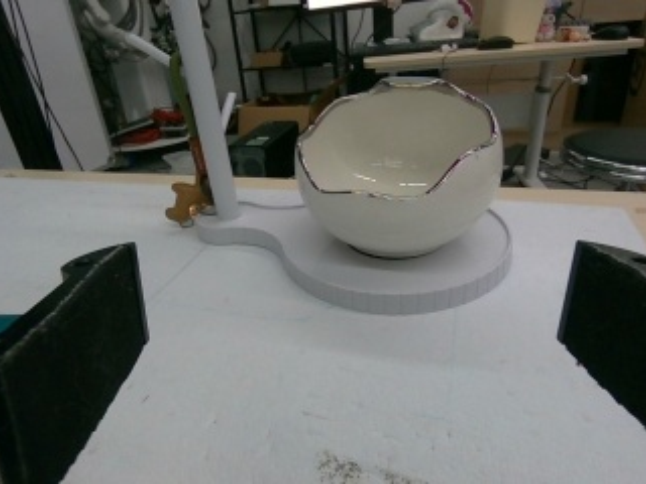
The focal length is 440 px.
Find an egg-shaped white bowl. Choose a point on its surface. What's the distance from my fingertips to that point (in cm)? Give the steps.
Where the fingertips would meet: at (339, 266), depth ≈ 11.2 cm
Egg-shaped white bowl: at (398, 150), depth ≈ 33.7 cm
Forward = object depth − fingertip depth = 33.7 − 11.2 = 22.5 cm
Right of the fingertips ≈ 6.3 cm
Down from the fingertips ≈ -7.6 cm
Straight-line distance = √(forward² + right² + down²) = √(22.5² + 6.3² + (-7.6)²) = 24.6 cm
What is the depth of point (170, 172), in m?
2.556
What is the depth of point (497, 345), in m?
0.235
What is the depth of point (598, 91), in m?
2.118
